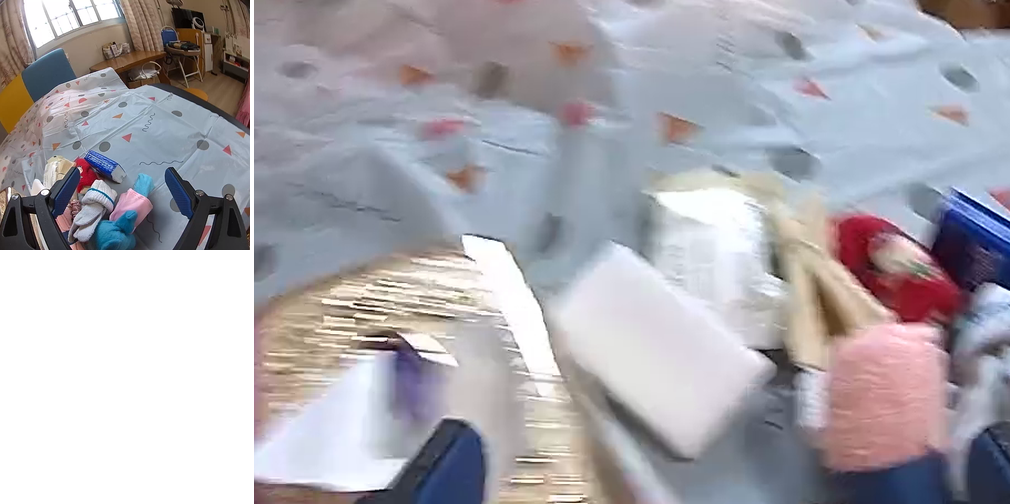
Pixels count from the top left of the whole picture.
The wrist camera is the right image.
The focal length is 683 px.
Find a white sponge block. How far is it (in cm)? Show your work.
Position in the image: (659, 350)
Endpoints: (578, 277), (732, 415)
Size in the image = sqrt((732 - 578)^2 + (415 - 277)^2) = 207 px
Physical size ≈ 9.9 cm
Depth = focal length * physical size / size in the image = 683 * 9.9 / 207 = 32.7 cm
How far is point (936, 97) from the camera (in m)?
0.525
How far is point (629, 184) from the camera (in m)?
0.398
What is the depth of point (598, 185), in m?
0.388
